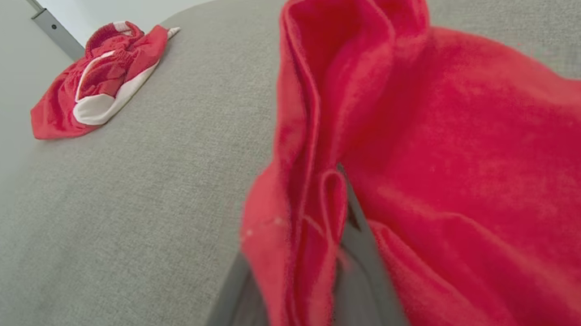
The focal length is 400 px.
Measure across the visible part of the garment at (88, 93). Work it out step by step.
Real span ≈ 16.4 cm
Opposite edges: (50, 139), (141, 31)
Span in the image = √((141 − 50)² + (139 − 31)²) = 141 px
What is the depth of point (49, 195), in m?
0.358
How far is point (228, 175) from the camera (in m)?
0.251
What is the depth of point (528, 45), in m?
0.214
